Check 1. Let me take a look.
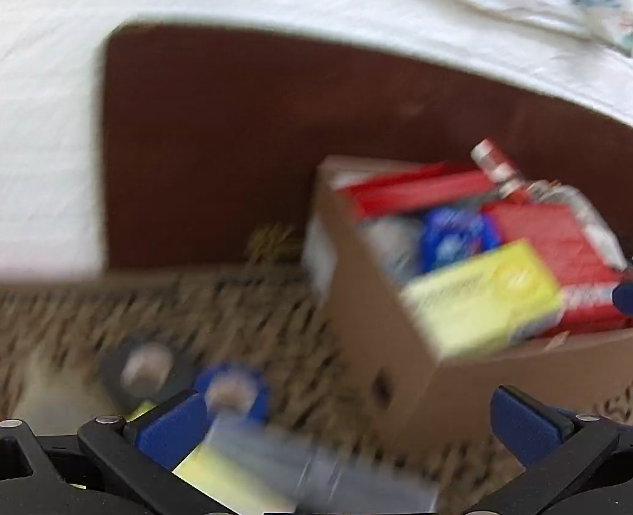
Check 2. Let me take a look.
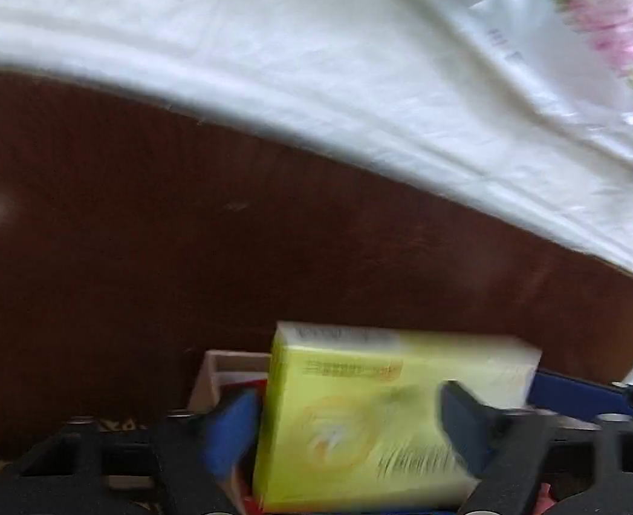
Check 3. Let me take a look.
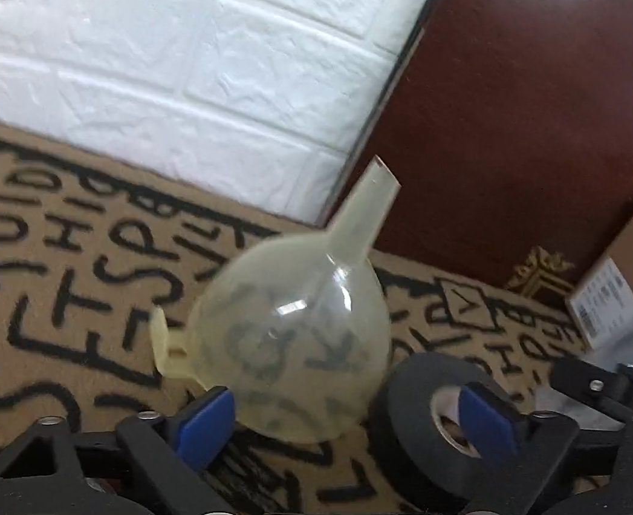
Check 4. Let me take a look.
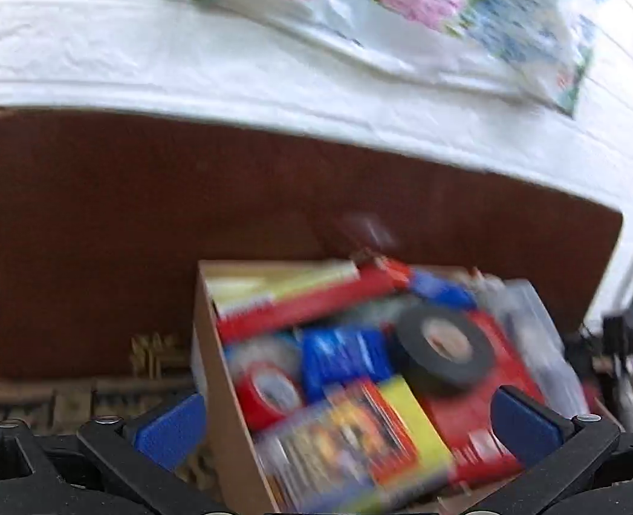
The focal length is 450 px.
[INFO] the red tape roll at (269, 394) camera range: 28.2 centimetres
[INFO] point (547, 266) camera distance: 59.5 centimetres
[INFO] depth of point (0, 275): 33.2 centimetres
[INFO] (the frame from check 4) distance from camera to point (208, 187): 37.7 centimetres
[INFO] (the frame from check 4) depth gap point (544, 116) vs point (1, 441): 44.1 centimetres
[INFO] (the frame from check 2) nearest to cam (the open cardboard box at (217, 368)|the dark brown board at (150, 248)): The dark brown board
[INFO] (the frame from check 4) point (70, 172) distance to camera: 32.6 centimetres
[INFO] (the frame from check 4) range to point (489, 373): 28.6 centimetres
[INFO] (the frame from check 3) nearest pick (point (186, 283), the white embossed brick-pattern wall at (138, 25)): Point (186, 283)
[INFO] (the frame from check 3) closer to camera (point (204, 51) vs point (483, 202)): Point (204, 51)
